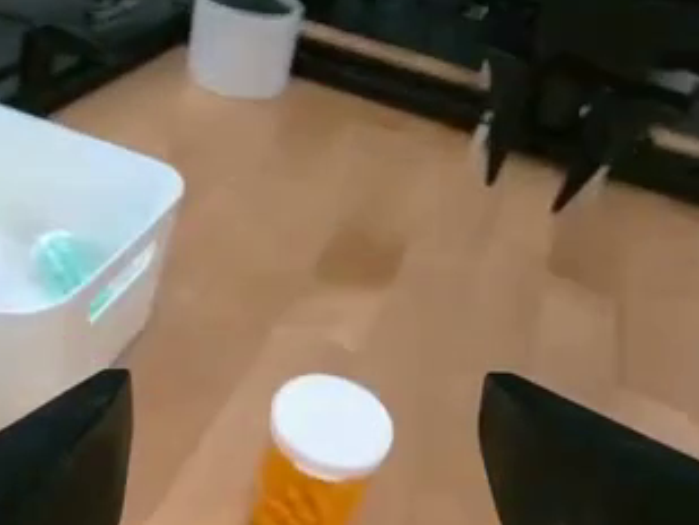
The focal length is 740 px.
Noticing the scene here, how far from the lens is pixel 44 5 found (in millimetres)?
3067

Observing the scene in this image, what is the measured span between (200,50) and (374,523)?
1.494 feet

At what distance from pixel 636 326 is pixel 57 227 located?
364 millimetres

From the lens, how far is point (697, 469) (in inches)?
3.13

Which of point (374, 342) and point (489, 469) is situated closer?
point (489, 469)

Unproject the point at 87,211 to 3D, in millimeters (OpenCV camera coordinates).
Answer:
(-139, -27, 373)

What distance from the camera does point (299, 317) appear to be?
16.23 inches

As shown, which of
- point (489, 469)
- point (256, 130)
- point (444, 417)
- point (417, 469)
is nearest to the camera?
point (489, 469)

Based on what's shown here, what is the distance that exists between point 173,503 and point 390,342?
0.165 m

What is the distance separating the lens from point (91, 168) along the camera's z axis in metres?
0.359

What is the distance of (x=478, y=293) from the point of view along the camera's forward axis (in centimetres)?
48.2

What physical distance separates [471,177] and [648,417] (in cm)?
25.7

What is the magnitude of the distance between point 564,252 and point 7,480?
52.5 cm

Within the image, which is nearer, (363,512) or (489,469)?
(489,469)

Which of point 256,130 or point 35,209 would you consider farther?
point 256,130

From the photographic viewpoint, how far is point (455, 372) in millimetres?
410

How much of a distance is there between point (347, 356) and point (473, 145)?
328 mm

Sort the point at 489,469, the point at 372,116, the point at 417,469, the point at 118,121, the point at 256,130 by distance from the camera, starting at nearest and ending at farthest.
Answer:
the point at 489,469, the point at 417,469, the point at 118,121, the point at 256,130, the point at 372,116

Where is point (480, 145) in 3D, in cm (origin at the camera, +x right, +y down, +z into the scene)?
(11.1, -10.1, 66.6)

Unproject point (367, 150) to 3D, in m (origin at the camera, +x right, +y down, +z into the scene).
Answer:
(0.012, -0.092, 0.613)

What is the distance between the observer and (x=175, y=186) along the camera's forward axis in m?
0.339

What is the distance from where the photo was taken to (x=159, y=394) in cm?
33.6

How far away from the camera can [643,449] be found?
0.083m
